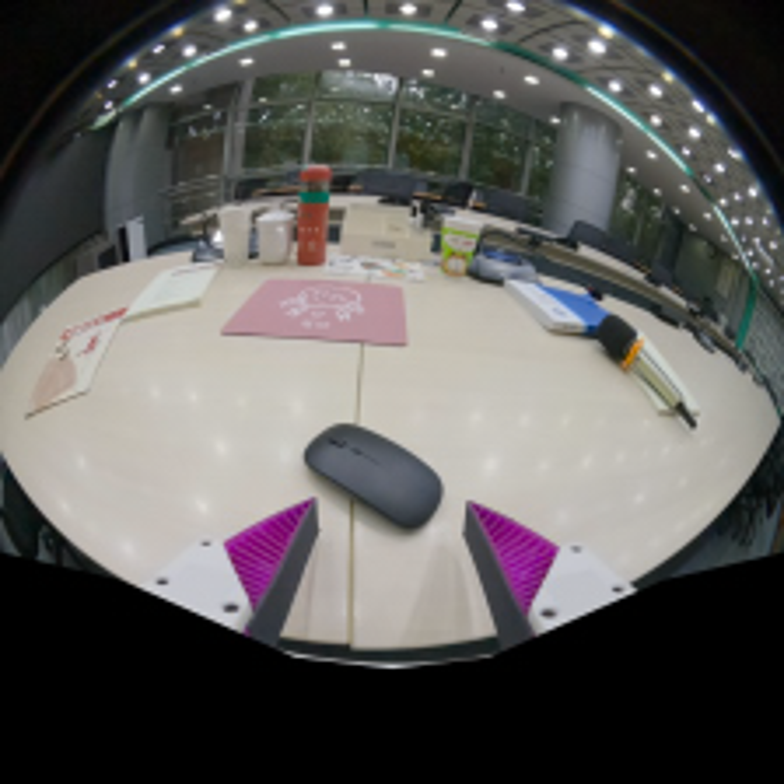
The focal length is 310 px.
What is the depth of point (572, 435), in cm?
29.7
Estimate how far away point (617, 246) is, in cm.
317.1
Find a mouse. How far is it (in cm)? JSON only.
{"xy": [383, 474], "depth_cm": 21.5}
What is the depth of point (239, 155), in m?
3.283
